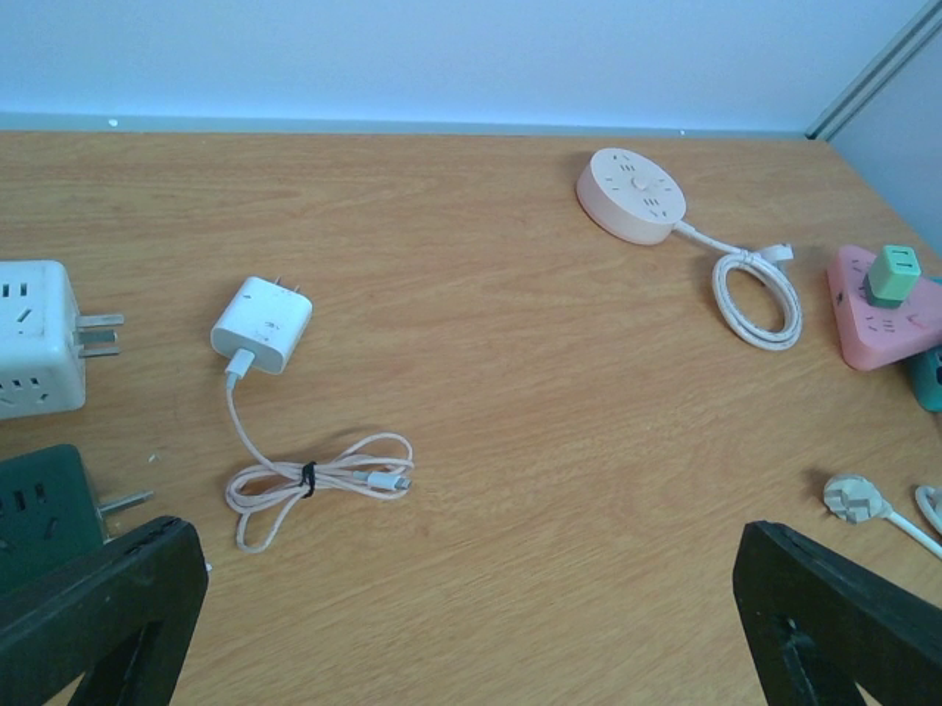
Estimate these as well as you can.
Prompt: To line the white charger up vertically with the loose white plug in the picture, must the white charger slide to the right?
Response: yes

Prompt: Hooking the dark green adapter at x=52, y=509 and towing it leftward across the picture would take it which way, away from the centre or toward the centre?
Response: away from the centre

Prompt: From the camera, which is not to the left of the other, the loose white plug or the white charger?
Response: the loose white plug

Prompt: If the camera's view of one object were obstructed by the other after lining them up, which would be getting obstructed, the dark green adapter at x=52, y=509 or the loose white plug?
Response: the loose white plug

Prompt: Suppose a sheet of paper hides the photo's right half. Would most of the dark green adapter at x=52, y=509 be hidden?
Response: no

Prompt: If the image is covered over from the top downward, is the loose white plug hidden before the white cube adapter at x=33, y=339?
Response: no

